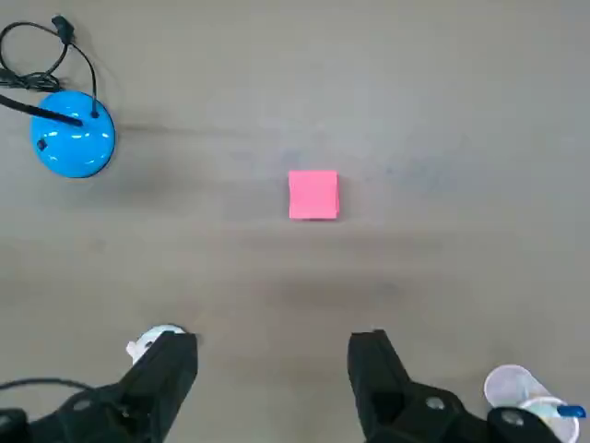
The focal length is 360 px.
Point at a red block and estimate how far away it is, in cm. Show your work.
Position in the image: (314, 195)
Edges: (313, 170), (313, 220)
Apparent size = 220 - 170 = 50 px
Real size ≈ 6.3 cm
Depth = focal length * real size / apparent size = 360 * 6.3 / 50 = 45.4 cm
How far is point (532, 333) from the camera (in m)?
0.58
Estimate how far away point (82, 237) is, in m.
0.61
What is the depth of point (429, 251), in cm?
56.9
